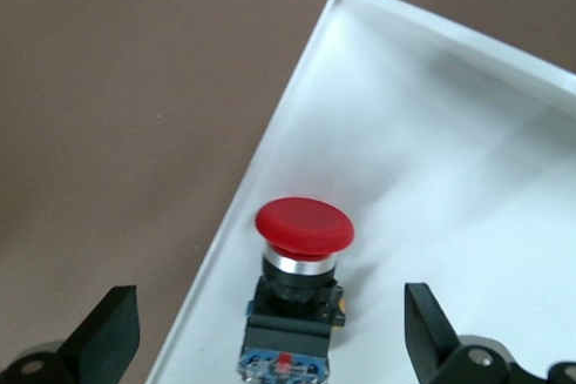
side-to-side offset of the shallow white tray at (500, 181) from fingertips
Measure in millimeters. Answer in a sentence.
=> The lateral offset of the shallow white tray from the gripper fingertips is 93 mm to the right.
The shallow white tray: how far in front of the fingers, along the direction the hand points? Measure in millimeters. Answer in a sentence.
=> Depth-wise, along the approach, the shallow white tray lies in front of the fingers by 24 mm.
Give the up/down error between the gripper's forward axis and the shallow white tray, measured in the wrist camera view. Measure in millimeters. Answer in a sentence.
=> The up/down move of the end effector in its own frame that lines it up with the shallow white tray is 35 mm up.
